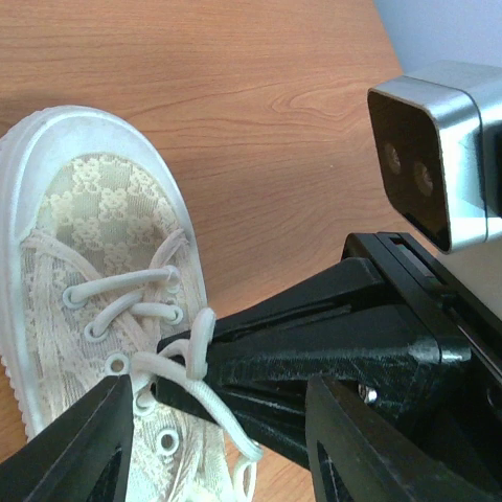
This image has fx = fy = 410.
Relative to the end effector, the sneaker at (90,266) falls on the left.
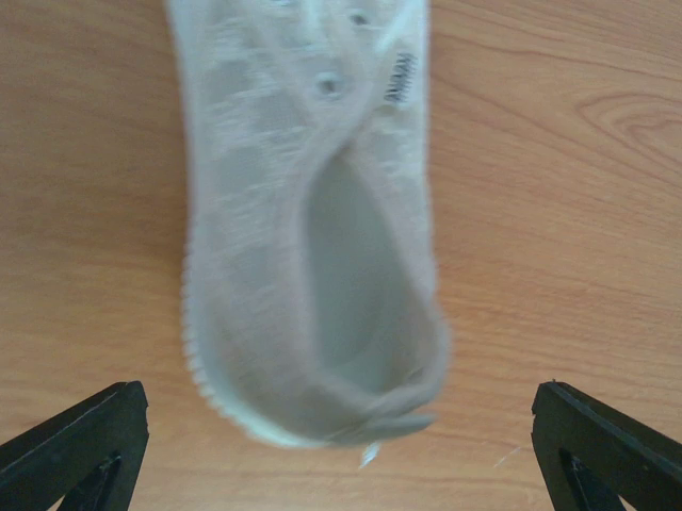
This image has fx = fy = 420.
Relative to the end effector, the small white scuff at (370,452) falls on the right.
